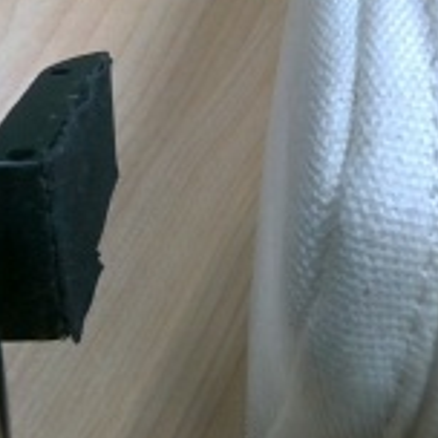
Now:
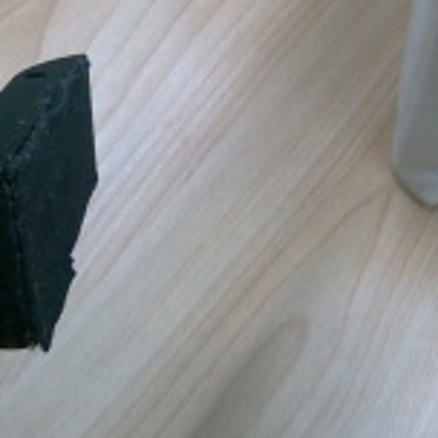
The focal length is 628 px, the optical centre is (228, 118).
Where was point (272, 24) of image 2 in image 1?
hidden
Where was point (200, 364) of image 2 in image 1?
out of view
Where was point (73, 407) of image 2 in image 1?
out of view
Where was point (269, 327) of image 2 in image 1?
out of view
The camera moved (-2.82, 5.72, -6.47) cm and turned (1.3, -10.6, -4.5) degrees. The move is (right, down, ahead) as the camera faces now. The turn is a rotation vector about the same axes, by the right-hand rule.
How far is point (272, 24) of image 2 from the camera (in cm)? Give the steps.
In image 1: hidden, so can't triangulate
Depth: about 22.1 cm
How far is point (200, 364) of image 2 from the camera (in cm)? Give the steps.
In image 1: out of view, so can't triangulate
Depth: about 15.2 cm
